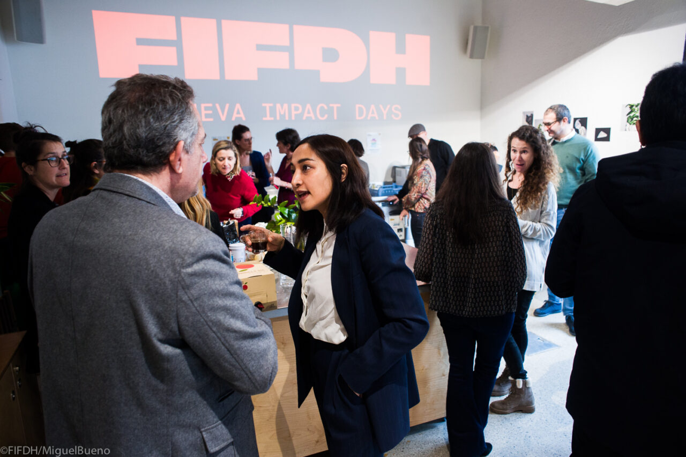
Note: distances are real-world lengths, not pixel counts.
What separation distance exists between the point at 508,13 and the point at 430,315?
513 centimetres

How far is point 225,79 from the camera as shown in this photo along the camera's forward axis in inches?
190

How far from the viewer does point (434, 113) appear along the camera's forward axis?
604cm

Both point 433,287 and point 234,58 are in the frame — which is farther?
point 234,58

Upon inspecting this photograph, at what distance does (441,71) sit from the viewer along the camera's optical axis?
5977mm

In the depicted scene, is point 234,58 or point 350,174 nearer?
point 350,174

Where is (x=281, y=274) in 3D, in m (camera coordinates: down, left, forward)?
(0.23, 0.31, 2.04)

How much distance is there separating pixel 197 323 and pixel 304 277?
2.14ft

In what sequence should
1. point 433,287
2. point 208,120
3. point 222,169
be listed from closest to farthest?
point 433,287 → point 222,169 → point 208,120

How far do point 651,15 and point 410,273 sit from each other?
417cm

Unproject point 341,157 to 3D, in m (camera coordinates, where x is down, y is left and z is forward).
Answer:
(-0.23, 0.00, 1.30)

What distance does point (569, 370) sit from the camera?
104 inches

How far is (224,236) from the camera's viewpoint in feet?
7.02

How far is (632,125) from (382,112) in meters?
2.93

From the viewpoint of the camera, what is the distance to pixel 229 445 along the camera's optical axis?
0.85 m

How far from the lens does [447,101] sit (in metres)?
6.09

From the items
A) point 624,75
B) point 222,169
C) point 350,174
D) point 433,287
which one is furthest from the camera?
point 624,75

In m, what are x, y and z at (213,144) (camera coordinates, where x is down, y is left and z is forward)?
(-1.00, 1.54, 4.80)

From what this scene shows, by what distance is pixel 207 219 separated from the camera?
2066mm

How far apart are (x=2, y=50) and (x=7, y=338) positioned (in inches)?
150

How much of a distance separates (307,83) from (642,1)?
3.56 meters

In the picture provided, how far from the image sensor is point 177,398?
30.1 inches

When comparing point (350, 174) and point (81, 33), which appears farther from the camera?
point (81, 33)
